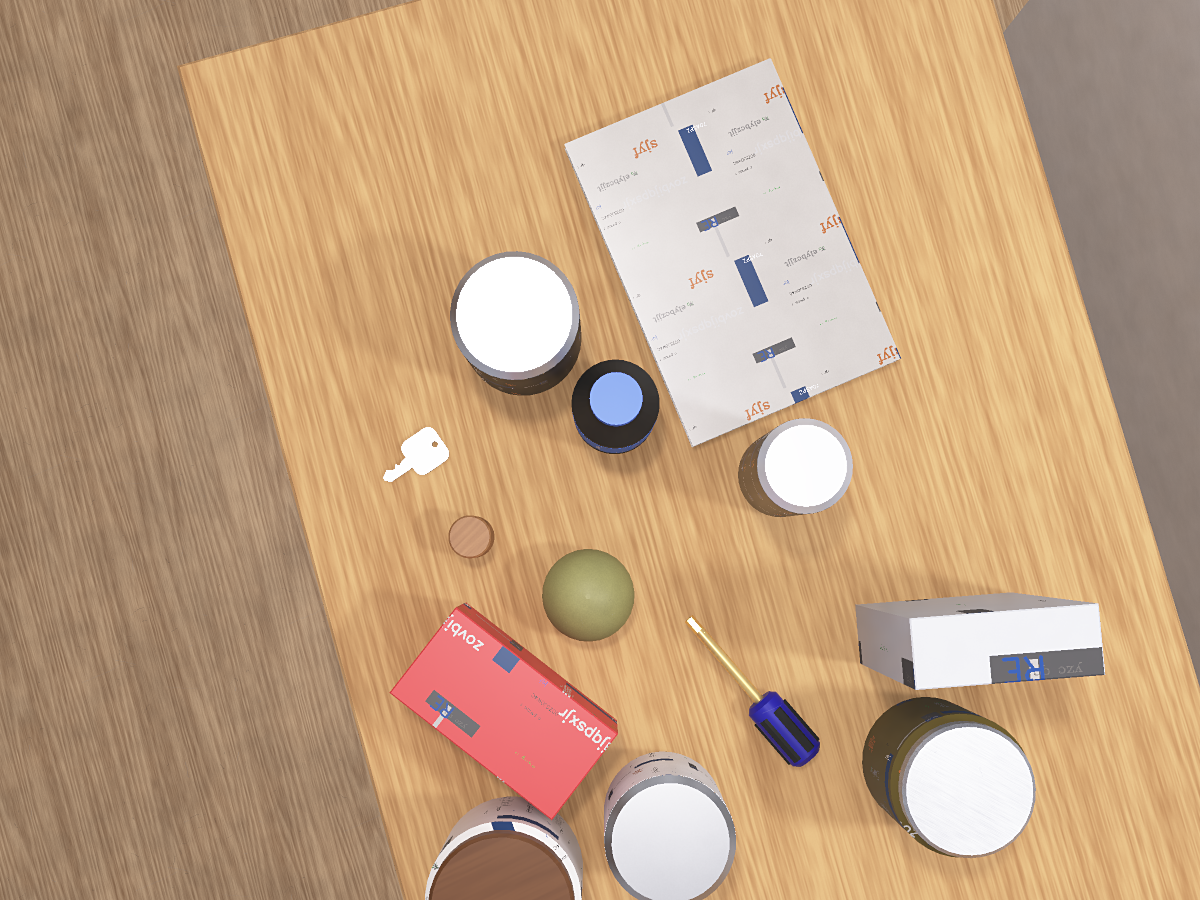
Work out how far the ball located at x=588, y=595 is from the camera's viewpoint. No need to be exact. Answer in a sentence.
I'd say 0.97 m.
Checking: how far is the bottle located at x=615, y=406 from my camera right now? No need to be exact. Answer in a sentence.
The bottle located at x=615, y=406 sits about 0.93 m away.
Order the jar located at x=949, y=777 and point x=366, y=815 by distance to the camera: which is closest? Tell me briefly.
Should be the jar located at x=949, y=777.
Depth to point x=1143, y=662, please. No need to be exact. Tell me briefly.
Looks like 1.03 m.
How far do you reckon the box located at x=506, y=709 is from the bottle located at x=615, y=406? No need to be exact. Tell me briefly.
Looks like 0.19 m.
